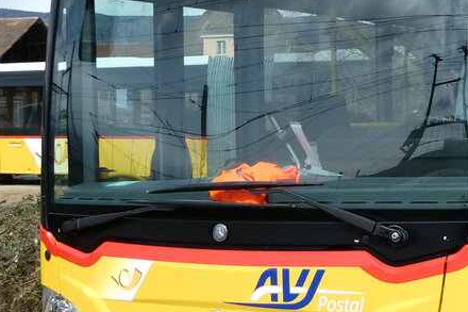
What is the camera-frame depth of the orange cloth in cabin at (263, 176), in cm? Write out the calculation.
Opposite edges: (212, 181), (299, 181)
True span across the line of sight ≈ 37.1 cm
Apparent span = 299 − 212 = 87 px
Focal length ≈ 1100 px
Depth = focal length × true span / apparent span = 1100 × 37.1 / 87 = 469.1 cm
